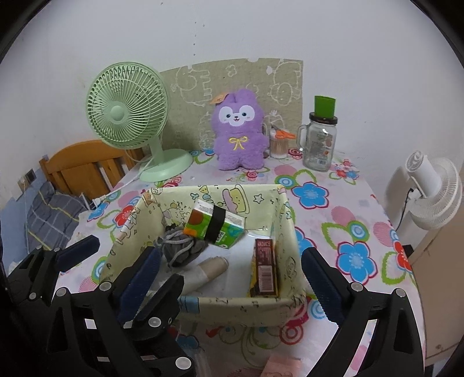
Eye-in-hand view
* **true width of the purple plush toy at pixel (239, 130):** 0.124 m
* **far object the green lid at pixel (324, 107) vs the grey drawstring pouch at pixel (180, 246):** the green lid
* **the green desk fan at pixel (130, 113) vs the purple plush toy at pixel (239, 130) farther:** the purple plush toy
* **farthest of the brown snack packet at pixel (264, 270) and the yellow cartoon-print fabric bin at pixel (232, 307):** the brown snack packet
